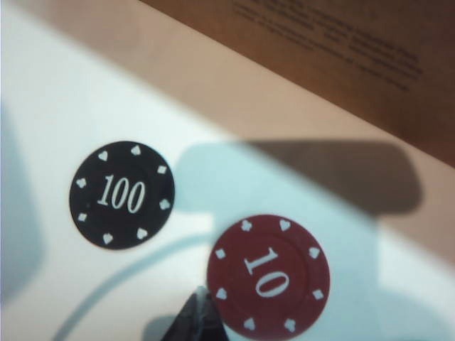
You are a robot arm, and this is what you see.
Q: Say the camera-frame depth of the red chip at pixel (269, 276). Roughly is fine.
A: 0.10m
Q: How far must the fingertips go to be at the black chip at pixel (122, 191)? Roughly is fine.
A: 0.05m
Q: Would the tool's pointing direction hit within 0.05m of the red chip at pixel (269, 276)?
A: Yes
